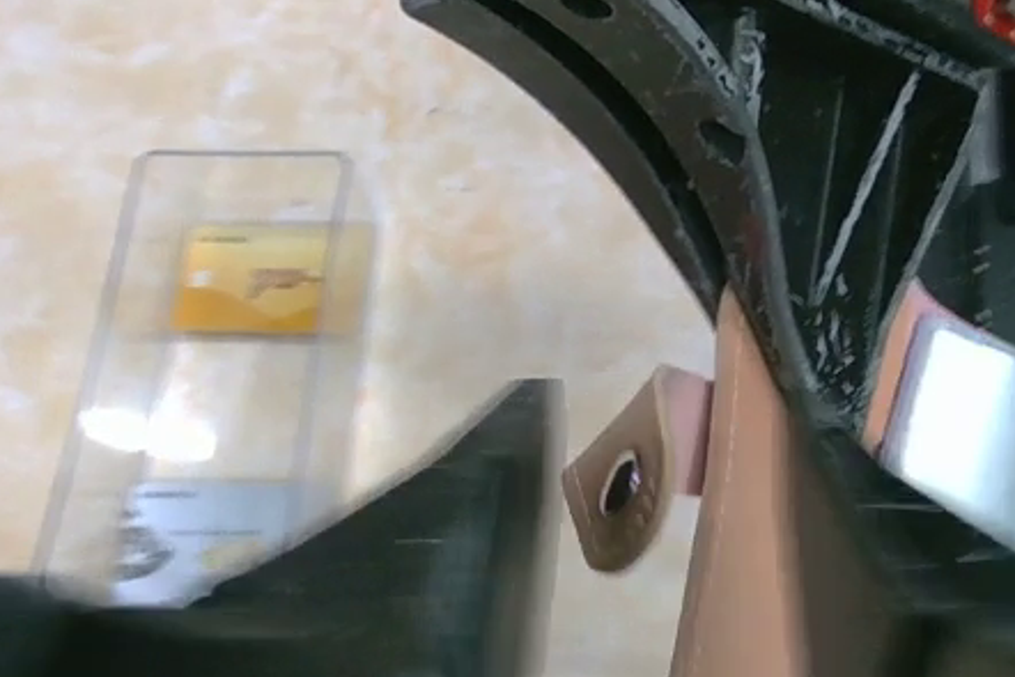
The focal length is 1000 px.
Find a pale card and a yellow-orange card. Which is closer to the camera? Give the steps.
Pale card: pixel (187, 526), depth ≈ 43.4 cm
Yellow-orange card: pixel (249, 285), depth ≈ 48.3 cm
Compare the depths: 43.4 < 48.3
Closer to the camera: pale card
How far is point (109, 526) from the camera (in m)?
0.43
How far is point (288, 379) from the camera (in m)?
0.46
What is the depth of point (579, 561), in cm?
43.1
